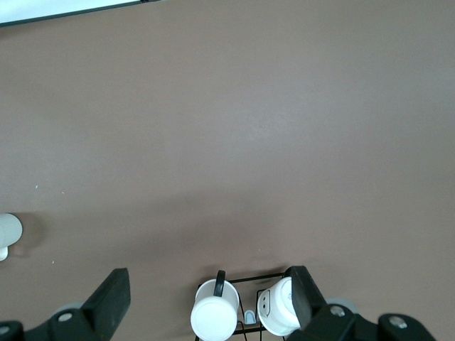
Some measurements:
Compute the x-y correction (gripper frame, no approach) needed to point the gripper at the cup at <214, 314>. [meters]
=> left by 0.014 and down by 0.249
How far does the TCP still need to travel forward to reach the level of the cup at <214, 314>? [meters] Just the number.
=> 0.325
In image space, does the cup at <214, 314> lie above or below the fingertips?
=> below
